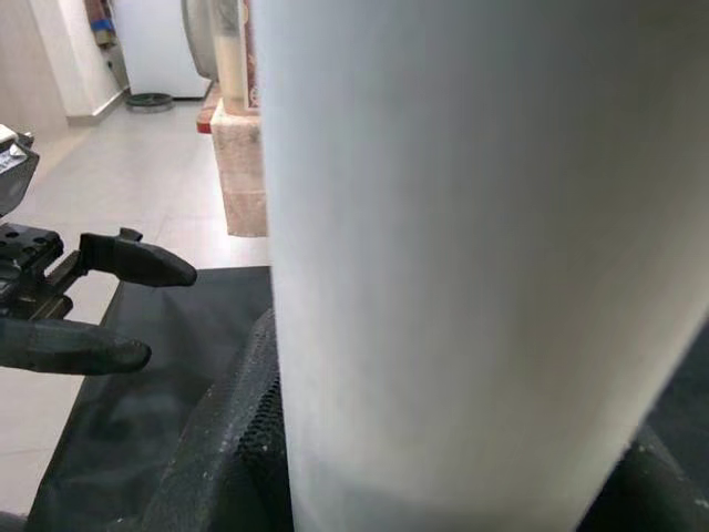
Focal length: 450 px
point 366,379 camera depth: 55 millimeters
line length point 645,487 to point 447,278: 45 millimeters
distance camera to point 447,278: 46 millimeters
range to point 245,437: 59 millimeters
dist point 43,305 to point 122,419: 100 millimeters
closer to viewer point 43,305 vs point 645,487: Point 645,487
point 122,419 camera depth: 297 millimeters
point 366,379 → point 519,270 length: 23 millimeters
